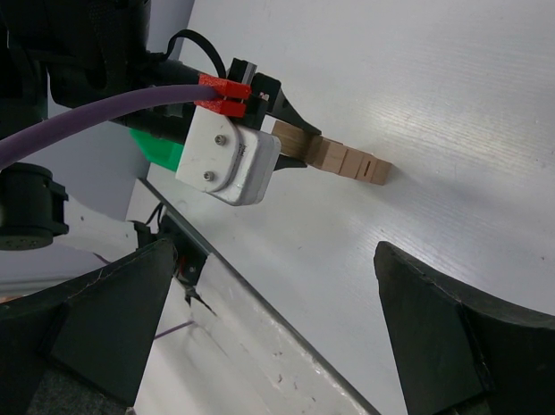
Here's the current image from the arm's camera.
<question>Tell me if the tower located at (346, 159) is farther away than pixel (382, 204). Answer yes or no.</question>
<answer>No.</answer>
<question>Is the camera closer to pixel (349, 83) than to pixel (209, 210)? Answer yes or no.</question>
<answer>Yes.</answer>
<question>Estimate how far from the lens pixel (423, 93) is. In mm, please.</question>
<answer>Approximately 401 millimeters.</answer>
